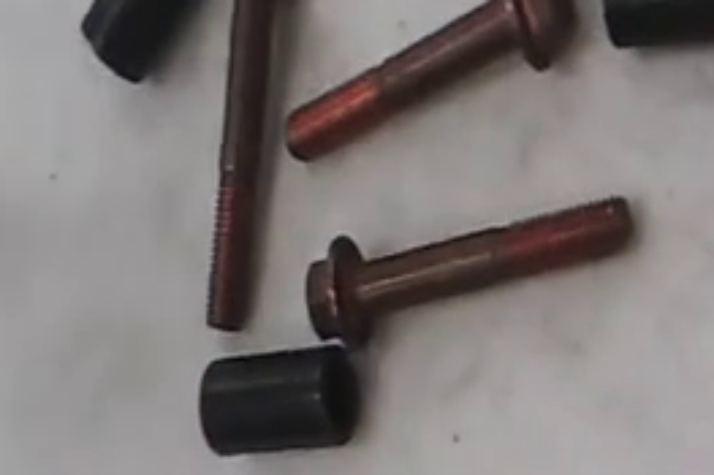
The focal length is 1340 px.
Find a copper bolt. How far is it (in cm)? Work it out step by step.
Location: (348, 286)
Edges: (309, 296), (620, 251)
Size in the image = sqrt((620 - 309)^2 + (296 - 251)^2) = 314 px
Actual size: about 6.2 cm
Depth = focal length * actual size / size in the image = 1340 * 6.2 / 314 = 26.5 cm
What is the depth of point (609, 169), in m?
0.25
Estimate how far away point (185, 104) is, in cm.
29.3
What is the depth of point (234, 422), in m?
0.27
